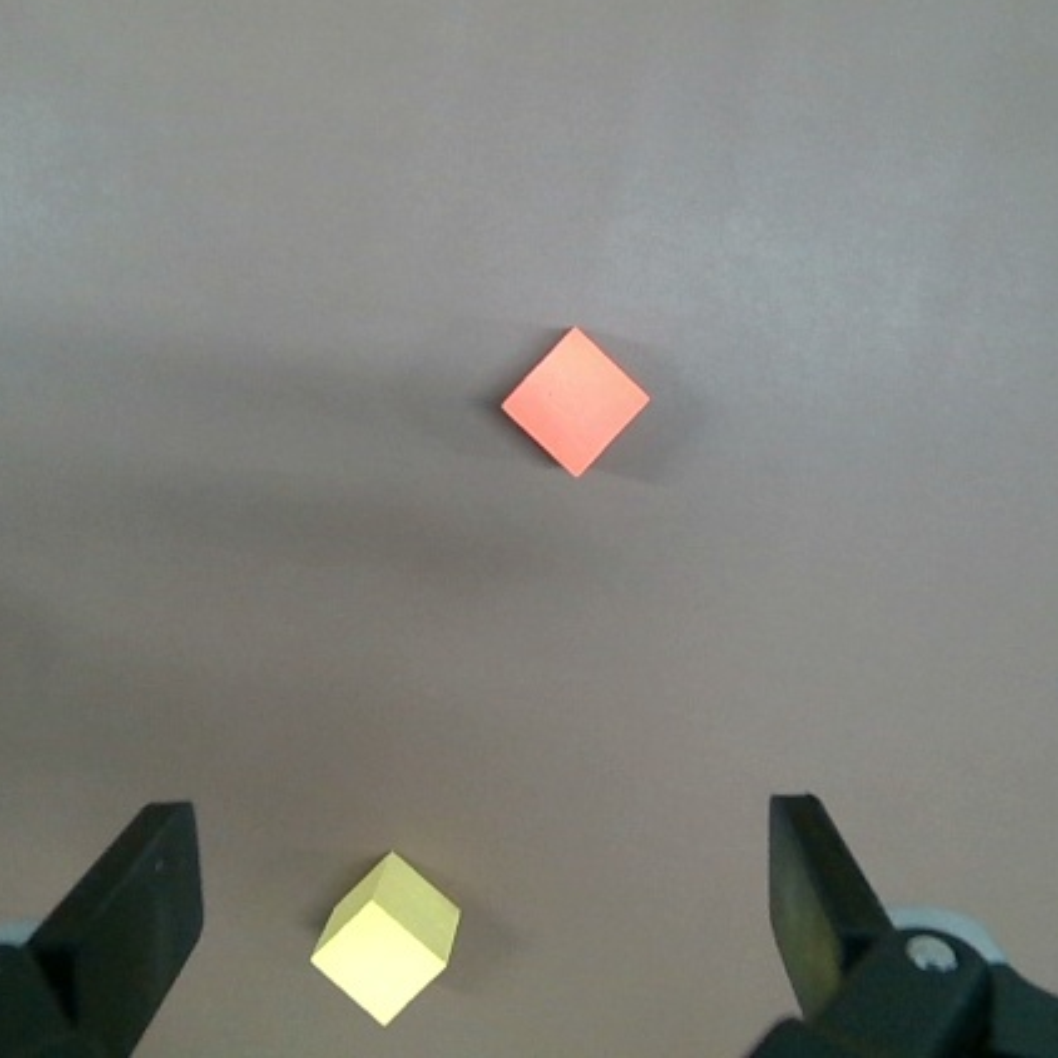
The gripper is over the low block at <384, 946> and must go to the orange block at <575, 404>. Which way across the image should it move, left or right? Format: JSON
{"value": "right"}
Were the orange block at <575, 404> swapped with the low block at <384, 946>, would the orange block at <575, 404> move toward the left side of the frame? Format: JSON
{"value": "yes"}
